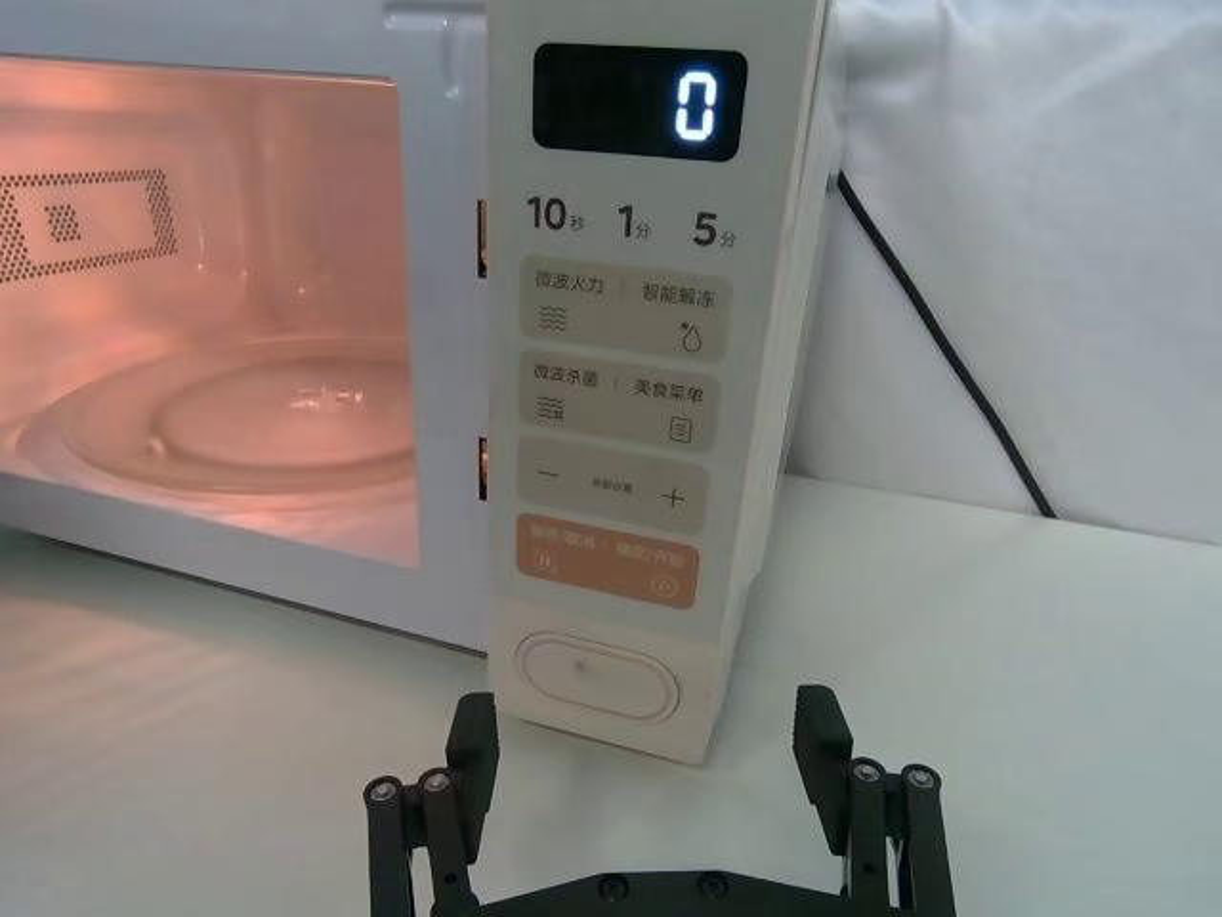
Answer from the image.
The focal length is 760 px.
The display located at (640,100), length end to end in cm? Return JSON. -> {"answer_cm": 5.1}
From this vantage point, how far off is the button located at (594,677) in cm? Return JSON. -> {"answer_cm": 25.2}
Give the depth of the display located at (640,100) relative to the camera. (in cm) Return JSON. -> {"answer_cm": 17.9}
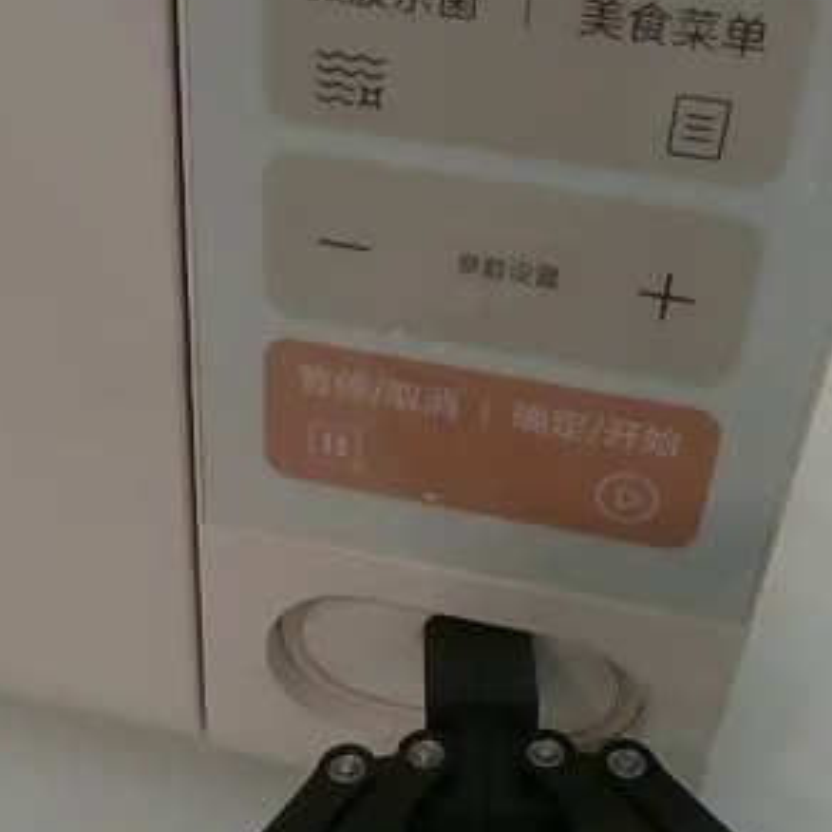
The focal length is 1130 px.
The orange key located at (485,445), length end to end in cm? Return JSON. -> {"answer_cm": 5.9}
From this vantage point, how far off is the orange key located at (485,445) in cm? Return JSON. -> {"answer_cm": 14.5}
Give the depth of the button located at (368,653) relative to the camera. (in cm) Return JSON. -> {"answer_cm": 17.1}
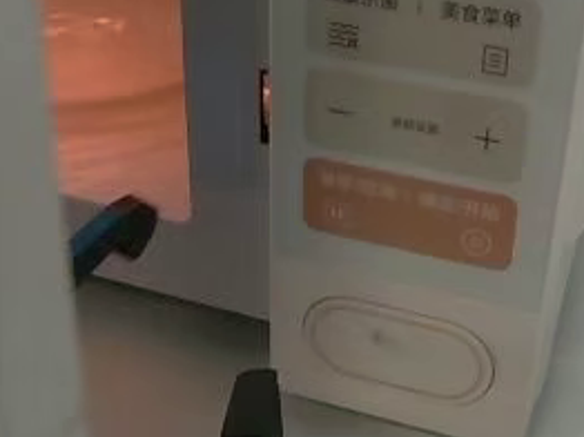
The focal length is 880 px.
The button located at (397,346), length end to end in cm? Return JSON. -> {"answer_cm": 5.6}
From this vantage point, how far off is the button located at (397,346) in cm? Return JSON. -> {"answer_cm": 25.1}
